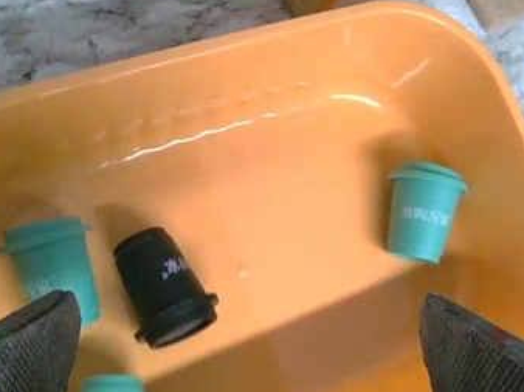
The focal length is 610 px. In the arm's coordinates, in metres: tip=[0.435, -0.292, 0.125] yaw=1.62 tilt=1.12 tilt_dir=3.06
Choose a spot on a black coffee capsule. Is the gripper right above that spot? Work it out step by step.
Black coffee capsule: pixel (172, 307)
Where the gripper would land: (175, 328)
Error right in the picture ≈ -0.002 m
Error up in the picture ≈ 0.007 m
Picture right, in the arm's axes = (cos(yaw), sin(yaw)) = (cos(1.62), sin(1.62)) = (-0.049, 0.999)
Picture up, in the arm's axes = (-sin(yaw), cos(yaw)) = (-0.999, -0.049)
Move = error right × picture right + error up × picture up = -0.002 × (-0.049, 0.999) + 0.007 × (-0.999, -0.049) = (-0.007, -0.002) m
Goal = tip + move = (0.435, -0.292) + (-0.007, -0.002) = (0.428, -0.294) m
Length of the move = √((-0.007)² + (-0.002)²) = 0.007 m
Lined up (within 0.02 m)? 0.007 < 0.02, so yes
